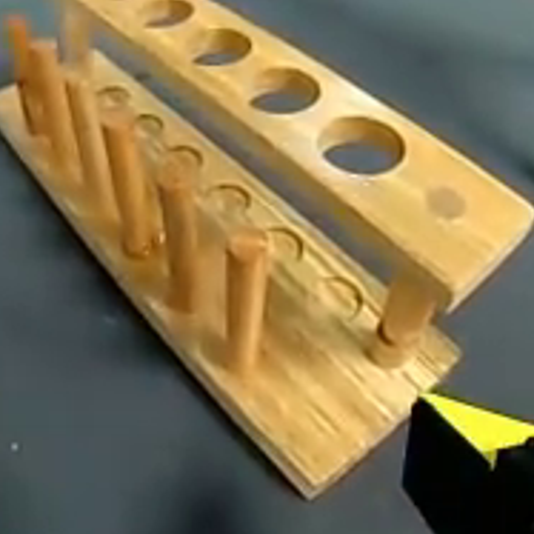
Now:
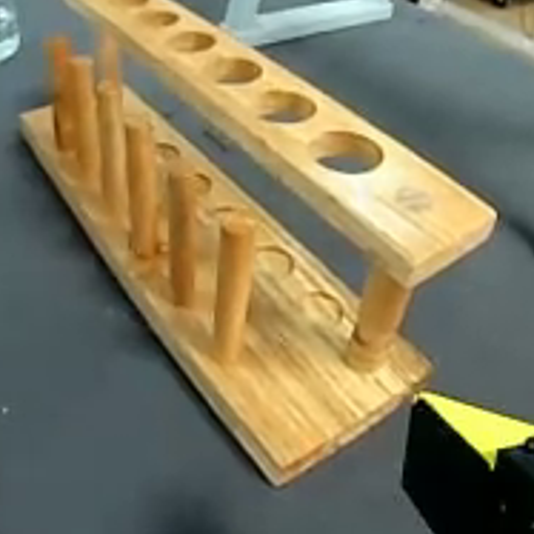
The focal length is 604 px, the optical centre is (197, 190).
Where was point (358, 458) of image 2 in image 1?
[383, 462]
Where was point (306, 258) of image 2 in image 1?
[317, 239]
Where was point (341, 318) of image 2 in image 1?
[361, 306]
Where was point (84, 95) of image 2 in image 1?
[52, 82]
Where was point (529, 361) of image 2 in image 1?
out of view
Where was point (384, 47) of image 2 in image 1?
out of view
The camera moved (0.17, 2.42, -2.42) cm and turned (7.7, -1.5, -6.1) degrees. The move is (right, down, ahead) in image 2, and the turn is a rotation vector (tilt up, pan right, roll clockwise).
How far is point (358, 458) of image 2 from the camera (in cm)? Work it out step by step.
Same point in image 1: (383, 462)
Lens distortion: too large to triangulate
Depth by eye: about 18.0 cm
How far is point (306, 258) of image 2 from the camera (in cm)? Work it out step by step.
Same point in image 1: (317, 239)
Lens distortion: small
Without the rotation = (317, 239) rotated by (-7.7, 1.5, 6.1) degrees = (326, 336)
Disparity in y = 336 - 258 = 78 px
Pixels from centre = 336 - 190 = 146 px
Depth = (focal length * move down - pixels from centre * move ahead) / disparity = (604 * 2.42 - 146 * (-2.42)) / 78 = (1461.68 - (-353.32)) / 78 = 1815 / 78 = 23.3 cm
